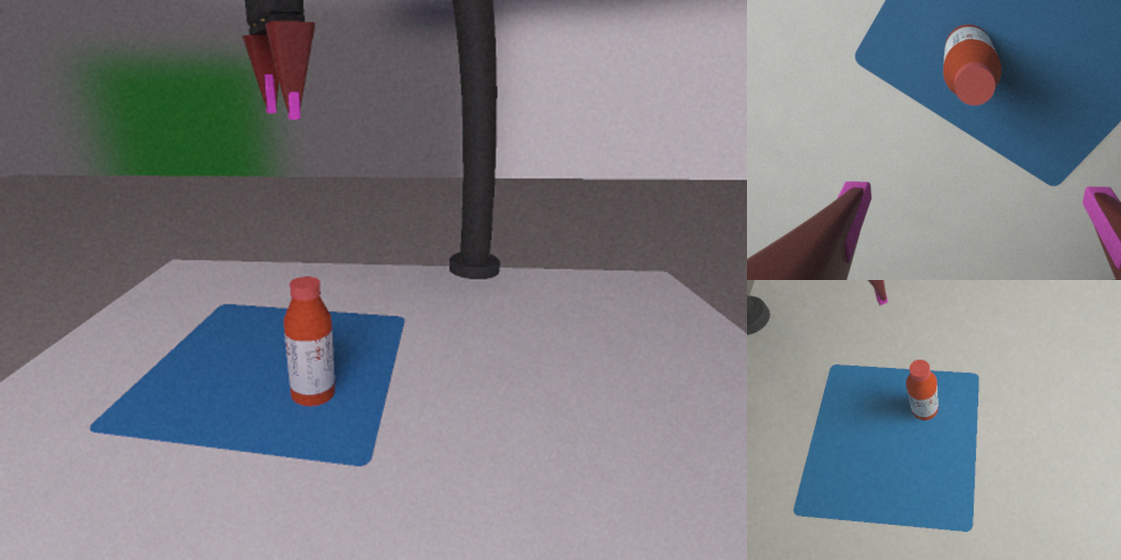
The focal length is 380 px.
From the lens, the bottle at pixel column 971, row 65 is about 28 centimeters away.
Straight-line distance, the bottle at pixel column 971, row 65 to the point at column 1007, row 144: 19 centimeters.
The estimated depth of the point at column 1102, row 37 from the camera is 38 centimeters.
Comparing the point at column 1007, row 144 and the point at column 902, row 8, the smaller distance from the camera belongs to the point at column 902, row 8.
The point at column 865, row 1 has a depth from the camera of 38 centimeters.
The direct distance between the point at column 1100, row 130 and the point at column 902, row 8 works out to 26 centimeters.
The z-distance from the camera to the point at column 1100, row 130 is 43 centimeters.
